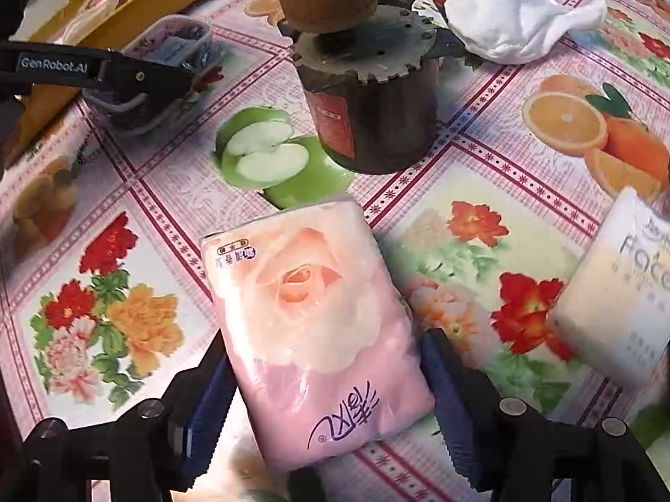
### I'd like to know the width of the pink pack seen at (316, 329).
5.3cm.

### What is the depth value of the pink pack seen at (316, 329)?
10.0cm.

